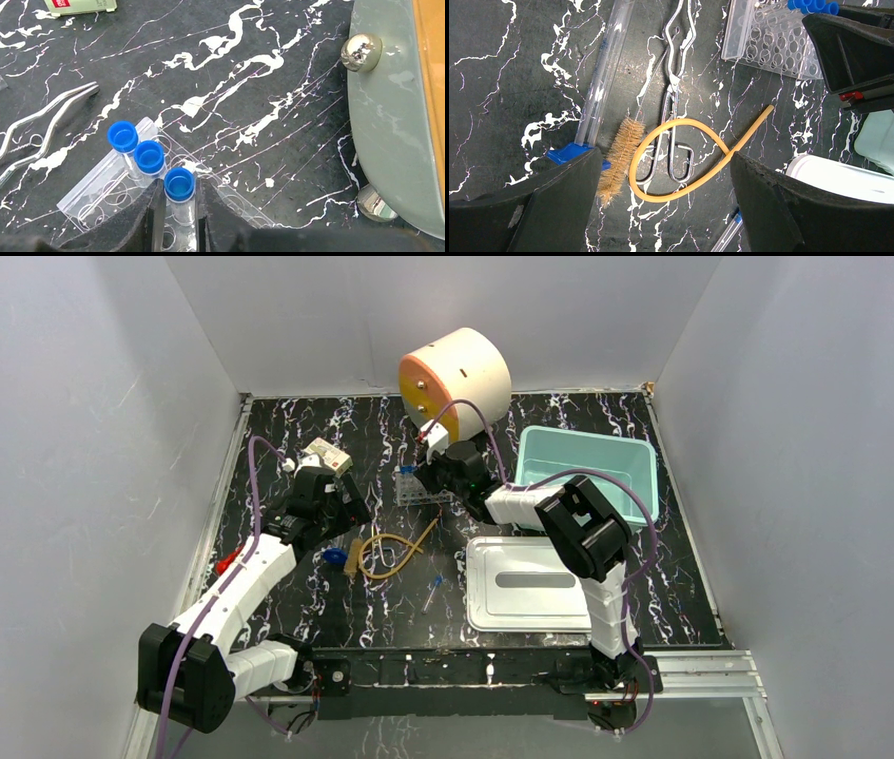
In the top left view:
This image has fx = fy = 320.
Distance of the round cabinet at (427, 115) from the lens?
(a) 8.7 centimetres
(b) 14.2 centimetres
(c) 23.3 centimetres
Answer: (b)
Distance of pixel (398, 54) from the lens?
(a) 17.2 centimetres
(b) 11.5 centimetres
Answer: (a)
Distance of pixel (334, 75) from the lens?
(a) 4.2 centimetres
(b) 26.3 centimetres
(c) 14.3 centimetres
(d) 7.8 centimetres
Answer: (b)
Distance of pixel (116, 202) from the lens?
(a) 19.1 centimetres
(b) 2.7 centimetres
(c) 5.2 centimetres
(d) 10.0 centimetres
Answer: (a)
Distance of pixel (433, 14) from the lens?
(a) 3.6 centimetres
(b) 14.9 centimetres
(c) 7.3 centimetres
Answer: (b)
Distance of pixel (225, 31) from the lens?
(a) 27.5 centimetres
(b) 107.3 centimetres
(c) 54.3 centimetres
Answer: (a)
